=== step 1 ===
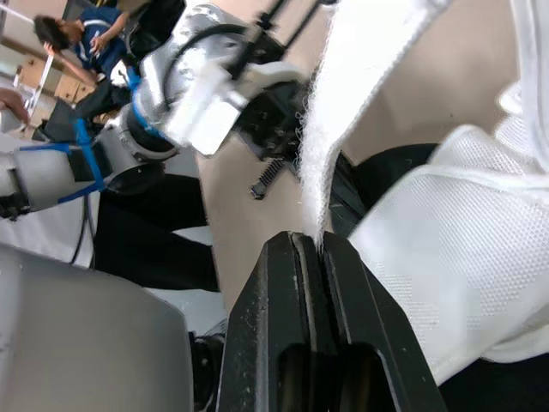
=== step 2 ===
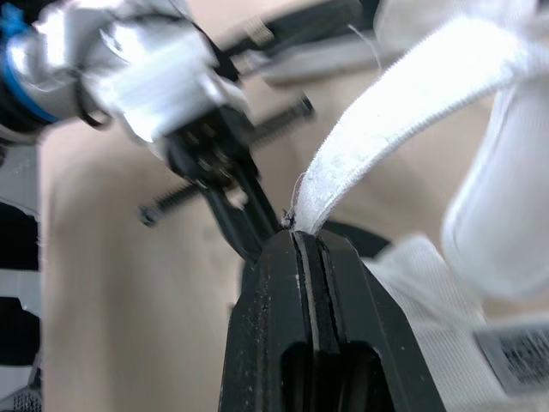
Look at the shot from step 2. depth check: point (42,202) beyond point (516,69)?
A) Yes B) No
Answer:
A
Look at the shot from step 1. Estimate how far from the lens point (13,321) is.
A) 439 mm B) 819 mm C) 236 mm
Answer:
C
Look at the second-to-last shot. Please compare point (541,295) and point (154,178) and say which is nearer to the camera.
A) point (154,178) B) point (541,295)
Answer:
B
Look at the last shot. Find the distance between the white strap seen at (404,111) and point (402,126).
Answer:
4 mm
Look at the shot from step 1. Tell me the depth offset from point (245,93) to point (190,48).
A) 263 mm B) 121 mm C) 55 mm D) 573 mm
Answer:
C
